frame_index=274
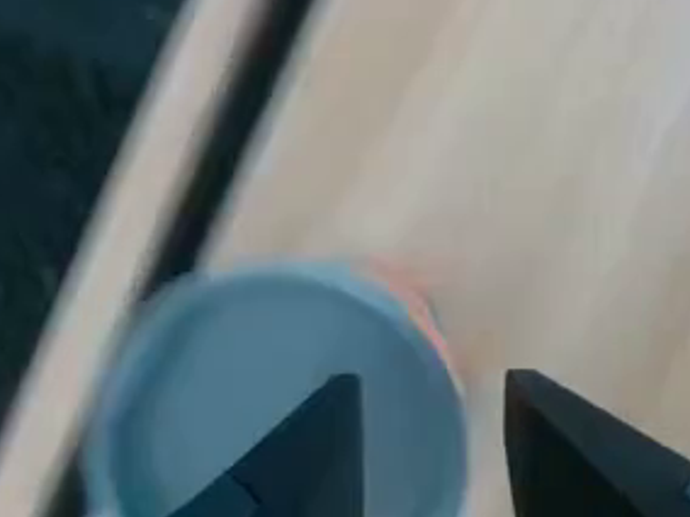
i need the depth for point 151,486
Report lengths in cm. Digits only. 13.2
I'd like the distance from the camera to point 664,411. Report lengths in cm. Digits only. 16.2
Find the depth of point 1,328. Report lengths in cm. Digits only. 86.6
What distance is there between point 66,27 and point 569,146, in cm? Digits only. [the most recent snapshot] 80.4
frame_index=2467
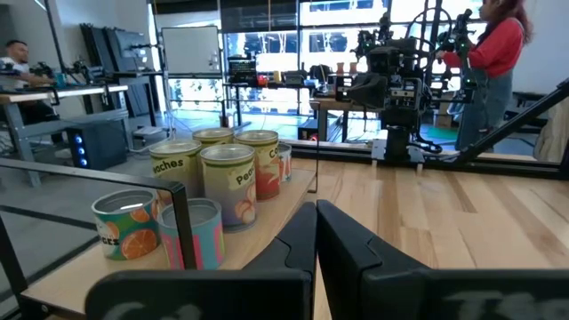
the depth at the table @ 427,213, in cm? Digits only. 48.8
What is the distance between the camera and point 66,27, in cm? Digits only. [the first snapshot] 85.4
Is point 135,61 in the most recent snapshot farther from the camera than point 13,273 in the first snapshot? Yep
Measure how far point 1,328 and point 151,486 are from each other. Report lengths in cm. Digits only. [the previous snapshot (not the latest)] 81.1
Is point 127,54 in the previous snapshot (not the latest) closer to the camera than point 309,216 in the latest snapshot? Nope
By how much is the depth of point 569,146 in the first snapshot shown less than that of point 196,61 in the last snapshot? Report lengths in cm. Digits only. 380.7
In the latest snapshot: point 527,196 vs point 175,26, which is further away point 175,26
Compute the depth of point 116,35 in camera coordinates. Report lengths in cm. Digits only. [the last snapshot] 361.8
